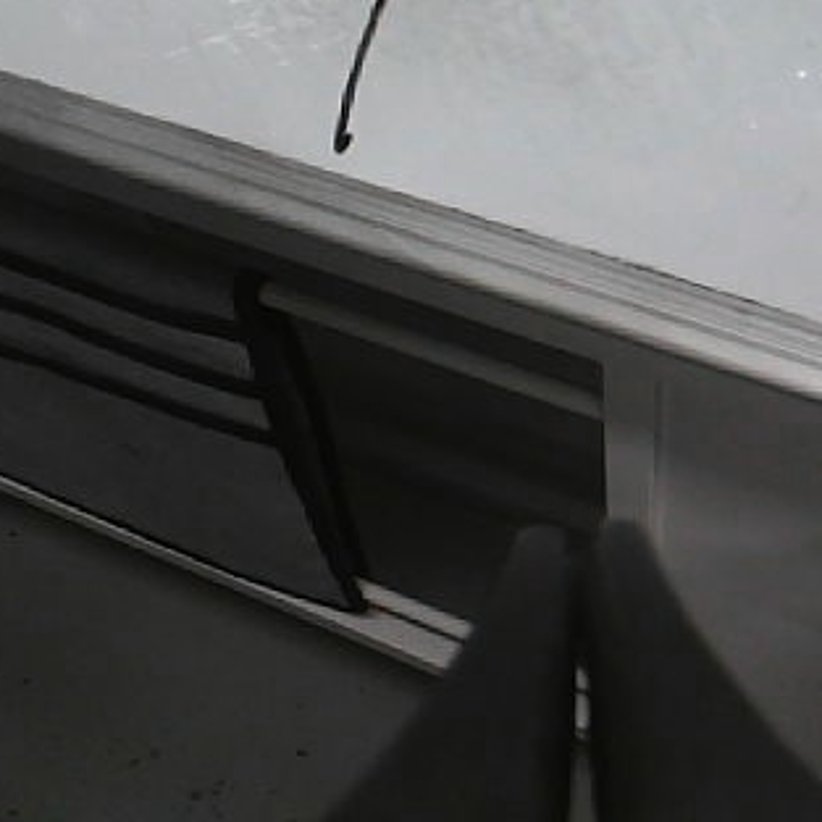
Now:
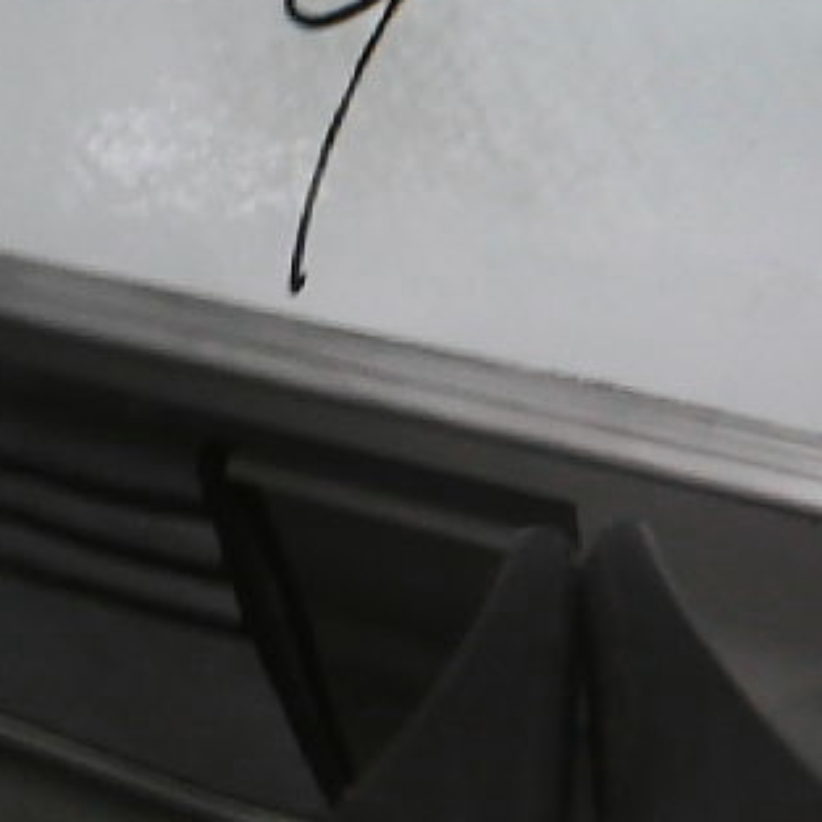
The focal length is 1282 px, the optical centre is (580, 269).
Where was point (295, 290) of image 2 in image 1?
[340, 148]
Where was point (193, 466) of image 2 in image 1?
[226, 291]
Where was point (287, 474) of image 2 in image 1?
[319, 306]
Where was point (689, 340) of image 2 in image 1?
[731, 234]
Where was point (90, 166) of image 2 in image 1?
[135, 6]
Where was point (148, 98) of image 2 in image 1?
out of view
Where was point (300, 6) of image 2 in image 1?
out of view
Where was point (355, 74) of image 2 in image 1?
out of view
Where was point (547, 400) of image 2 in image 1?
[586, 281]
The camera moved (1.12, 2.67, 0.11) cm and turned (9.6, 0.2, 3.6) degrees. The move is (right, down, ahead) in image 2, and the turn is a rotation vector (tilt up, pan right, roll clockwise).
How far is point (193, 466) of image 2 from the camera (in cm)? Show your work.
Match in image 1: (226, 291)
Lens distortion: small
Without the rotation = (226, 291) rotated by (-9.6, -0.2, -3.6) degrees = (223, 532)
Shift in y = 532 - 466 = 66 px
Pixels from centre = 532 - 269 = 263 px
Depth = (focal length × move down - pixels from centre × move ahead) / shift = (1282 × 2.67 - 263 × 0.11) / 66 = (3422.94 - 28.93) / 66 = 3394.01 / 66 = 51.4 cm
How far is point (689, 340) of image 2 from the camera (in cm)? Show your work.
Match in image 1: (731, 234)
Lens distortion: small
Without the rotation = (731, 234) rotated by (-9.6, -0.2, -3.6) degrees = (732, 440)
Shift in y = 440 - 340 = 100 px
Pixels from centre = 440 - 269 = 171 px
Depth = (focal length × move down - pixels from centre × move ahead) / shift = (1282 × 2.67 - 171 × 0.11) / 100 = (3422.94 - 18.81) / 100 = 3404.13 / 100 = 34.0 cm
